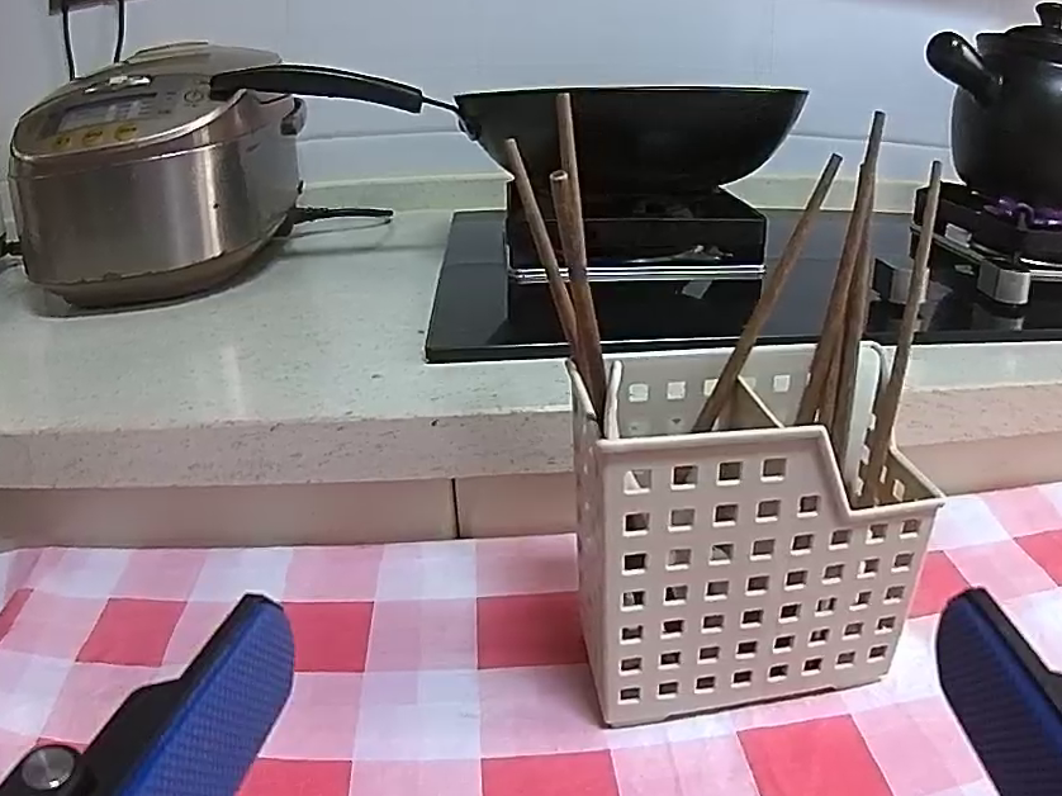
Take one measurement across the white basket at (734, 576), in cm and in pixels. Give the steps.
True span: about 15.6 cm
Edges: (749, 357), (766, 700)
Apparent span = sqrt((766 - 749)^2 + (700 - 357)^2) = 343 px
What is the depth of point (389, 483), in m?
0.428
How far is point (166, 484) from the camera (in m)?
0.389
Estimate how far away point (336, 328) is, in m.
0.525
